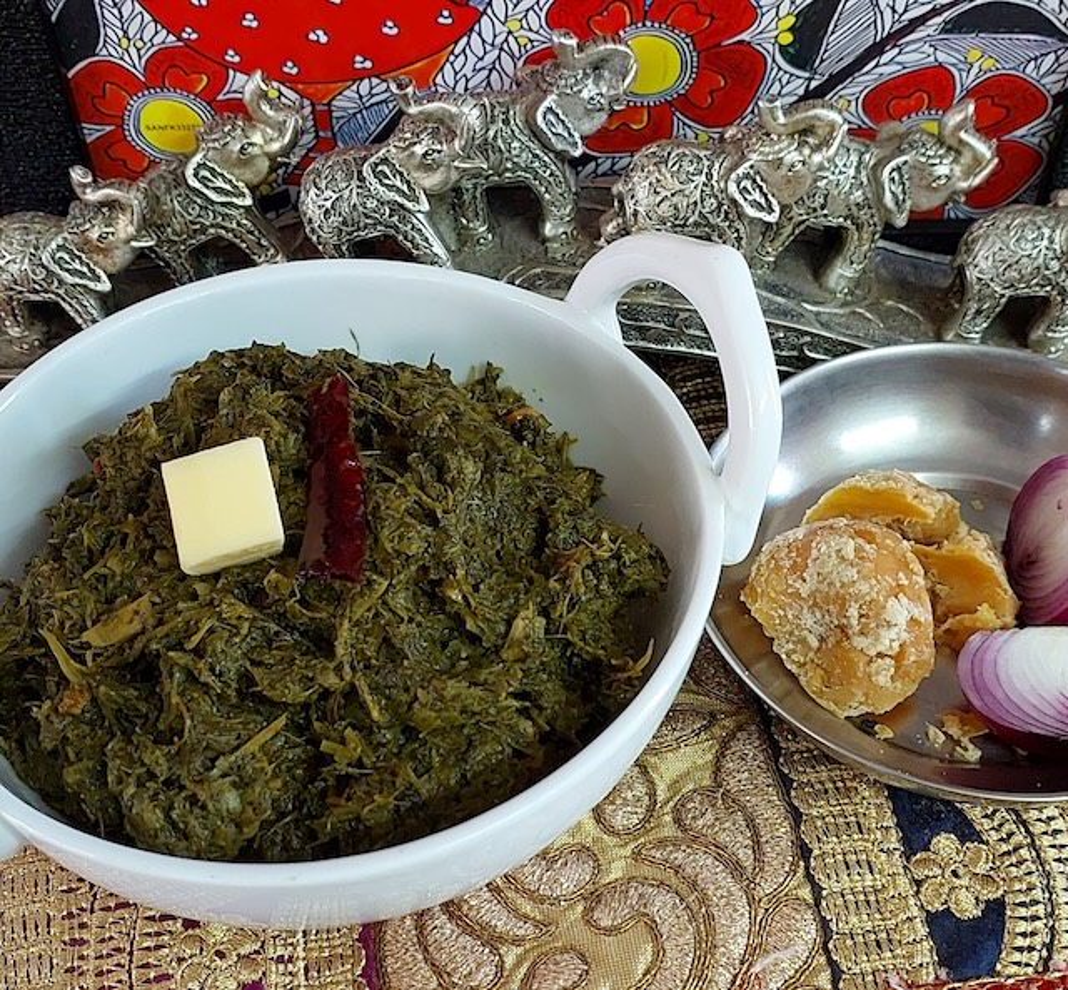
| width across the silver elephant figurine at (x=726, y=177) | 2.8 centimeters. |
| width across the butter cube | 2.5 centimeters. |
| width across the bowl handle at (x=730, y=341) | 3.0 centimeters. |
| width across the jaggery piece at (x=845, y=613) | 3.8 centimeters. |
